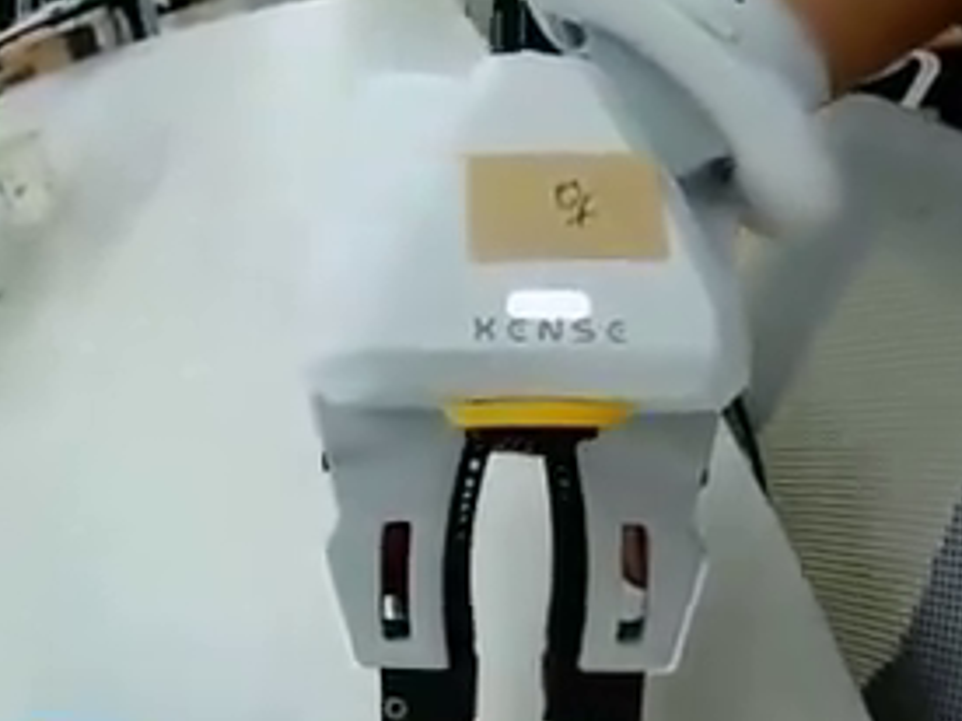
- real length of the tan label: 25 millimetres
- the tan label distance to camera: 90 millimetres
